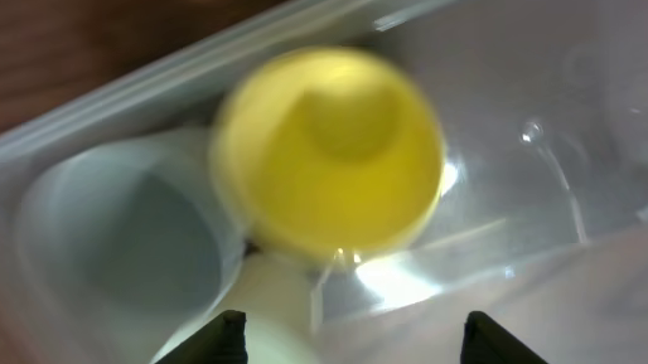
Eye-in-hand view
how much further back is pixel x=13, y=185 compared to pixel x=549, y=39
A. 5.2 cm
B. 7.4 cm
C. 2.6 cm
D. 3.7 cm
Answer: A
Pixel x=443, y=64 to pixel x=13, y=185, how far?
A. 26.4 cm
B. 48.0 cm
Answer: A
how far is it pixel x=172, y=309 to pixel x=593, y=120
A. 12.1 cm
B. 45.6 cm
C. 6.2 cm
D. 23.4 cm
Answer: D
